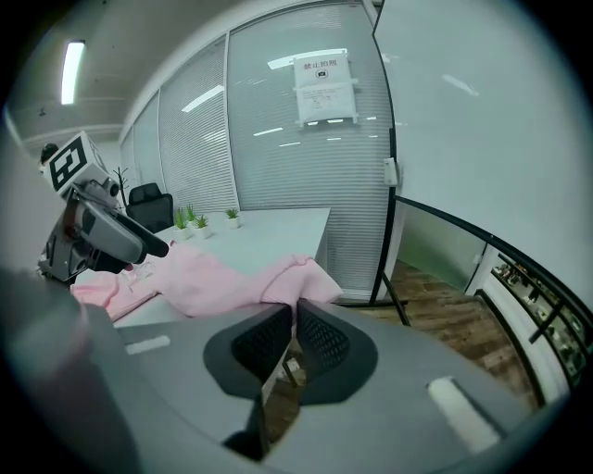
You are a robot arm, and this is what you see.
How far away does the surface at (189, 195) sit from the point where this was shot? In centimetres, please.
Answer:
From the viewpoint of this photo, the surface at (189, 195) is 116.4 centimetres away.
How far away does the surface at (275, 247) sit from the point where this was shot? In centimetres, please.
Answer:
From the viewpoint of this photo, the surface at (275, 247) is 37.5 centimetres away.
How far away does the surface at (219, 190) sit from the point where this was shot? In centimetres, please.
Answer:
From the viewpoint of this photo, the surface at (219, 190) is 103.5 centimetres away.
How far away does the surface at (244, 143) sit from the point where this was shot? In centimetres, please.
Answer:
From the viewpoint of this photo, the surface at (244, 143) is 84.0 centimetres away.
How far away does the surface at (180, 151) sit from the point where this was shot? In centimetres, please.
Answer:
From the viewpoint of this photo, the surface at (180, 151) is 101.0 centimetres away.
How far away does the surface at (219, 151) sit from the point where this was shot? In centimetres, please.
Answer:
From the viewpoint of this photo, the surface at (219, 151) is 90.6 centimetres away.
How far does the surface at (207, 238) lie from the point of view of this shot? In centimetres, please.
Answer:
The camera sees the surface at (207, 238) at a depth of 49.8 centimetres.
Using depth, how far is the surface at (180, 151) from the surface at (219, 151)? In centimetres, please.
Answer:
In the real scene, the surface at (180, 151) and the surface at (219, 151) are separated by 56.6 centimetres, point to point.
